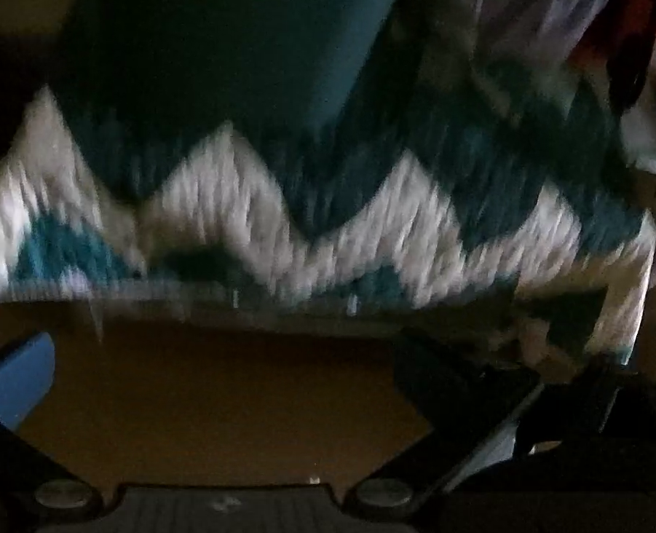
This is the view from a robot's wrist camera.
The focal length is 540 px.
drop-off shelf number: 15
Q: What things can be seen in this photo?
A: A green and cream zigzag-patterned textile, a dark green object on top of it, a brown surface and parts of a black gripper are in view.
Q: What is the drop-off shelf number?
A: Shelf number 15
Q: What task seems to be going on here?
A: Unclear, perhaps approaching a patterned textile
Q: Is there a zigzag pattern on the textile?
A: Yes, the textile has a cream zigzag pattern.
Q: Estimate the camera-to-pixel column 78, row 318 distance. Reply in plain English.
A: About 0.674m from the camera.
